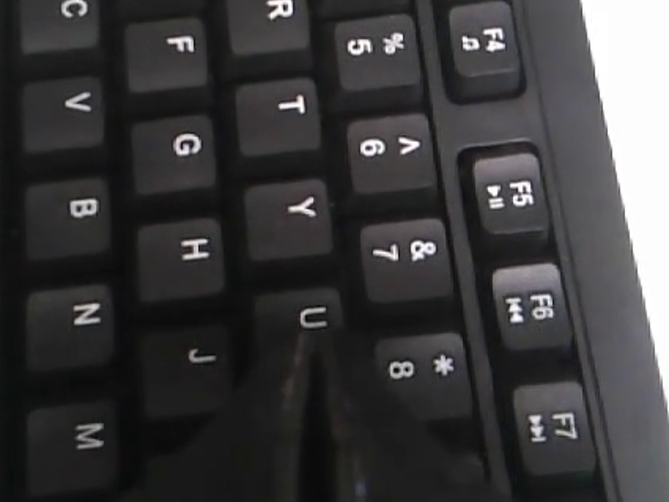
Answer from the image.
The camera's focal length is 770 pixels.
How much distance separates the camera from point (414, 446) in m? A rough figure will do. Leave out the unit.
0.08
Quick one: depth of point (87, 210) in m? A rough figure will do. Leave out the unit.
0.13
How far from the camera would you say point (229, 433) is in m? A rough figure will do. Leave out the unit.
0.08
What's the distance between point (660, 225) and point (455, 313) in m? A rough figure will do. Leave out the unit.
0.05
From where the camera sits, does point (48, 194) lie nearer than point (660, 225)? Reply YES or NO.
YES.
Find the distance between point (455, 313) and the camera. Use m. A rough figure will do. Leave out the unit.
0.13
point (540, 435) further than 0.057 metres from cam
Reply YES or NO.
YES.
